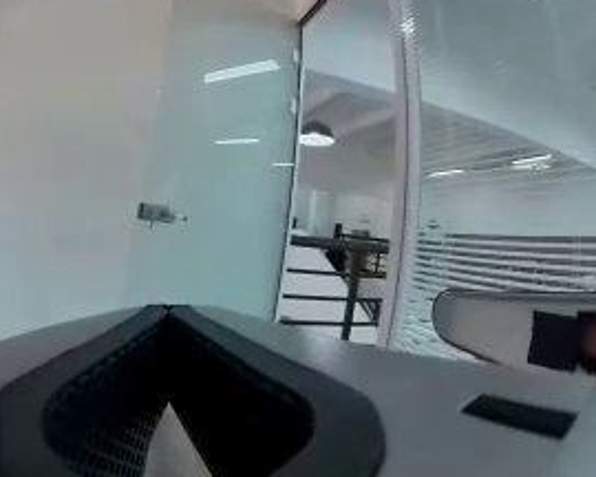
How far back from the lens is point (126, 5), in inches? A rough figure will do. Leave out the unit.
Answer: 59
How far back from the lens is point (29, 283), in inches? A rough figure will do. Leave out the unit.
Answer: 58
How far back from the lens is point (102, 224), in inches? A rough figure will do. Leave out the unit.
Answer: 64
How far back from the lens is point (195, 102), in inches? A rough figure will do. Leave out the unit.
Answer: 60
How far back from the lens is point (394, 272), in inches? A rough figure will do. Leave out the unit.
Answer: 48
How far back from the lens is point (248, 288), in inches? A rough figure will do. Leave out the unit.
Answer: 75
